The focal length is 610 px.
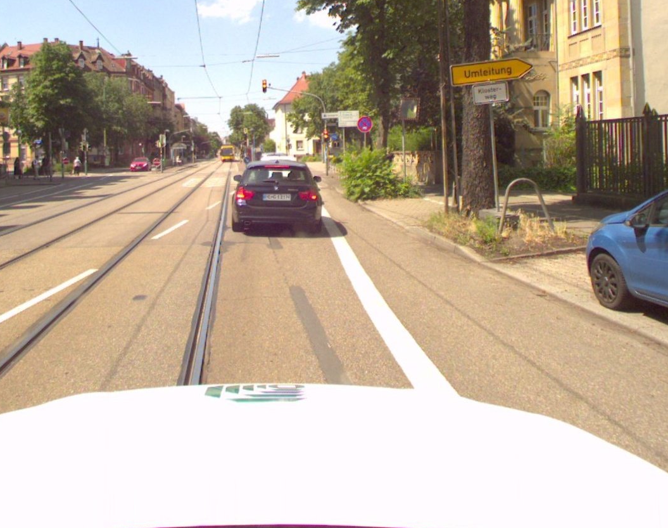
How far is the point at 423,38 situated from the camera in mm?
21754

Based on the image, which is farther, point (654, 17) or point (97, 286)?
point (654, 17)

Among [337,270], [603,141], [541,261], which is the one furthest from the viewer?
[603,141]

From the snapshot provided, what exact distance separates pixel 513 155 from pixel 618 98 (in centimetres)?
526

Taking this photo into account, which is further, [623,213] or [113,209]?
[113,209]

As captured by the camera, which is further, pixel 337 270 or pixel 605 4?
pixel 605 4

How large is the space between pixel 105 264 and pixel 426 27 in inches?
647

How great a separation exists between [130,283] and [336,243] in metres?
4.45

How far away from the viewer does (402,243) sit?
11.3 m

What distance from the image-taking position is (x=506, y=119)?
84.6 feet

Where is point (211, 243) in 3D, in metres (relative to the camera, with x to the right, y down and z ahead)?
(-2.21, -0.36, 10.70)

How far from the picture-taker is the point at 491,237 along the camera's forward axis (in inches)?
416

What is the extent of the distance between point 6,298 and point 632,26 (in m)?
24.2

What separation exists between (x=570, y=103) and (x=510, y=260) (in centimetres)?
2042

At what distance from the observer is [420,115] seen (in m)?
25.1

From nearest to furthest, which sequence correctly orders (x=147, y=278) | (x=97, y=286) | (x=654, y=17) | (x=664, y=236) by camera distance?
1. (x=664, y=236)
2. (x=97, y=286)
3. (x=147, y=278)
4. (x=654, y=17)

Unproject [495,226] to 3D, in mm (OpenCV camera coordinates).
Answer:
(2588, -676, 10742)

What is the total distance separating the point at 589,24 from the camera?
25353mm

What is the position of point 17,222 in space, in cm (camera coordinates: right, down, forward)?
(-804, -98, 1461)

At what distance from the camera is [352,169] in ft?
71.7

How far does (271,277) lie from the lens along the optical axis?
775 centimetres

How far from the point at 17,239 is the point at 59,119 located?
52.0 meters

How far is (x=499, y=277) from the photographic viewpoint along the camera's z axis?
856cm
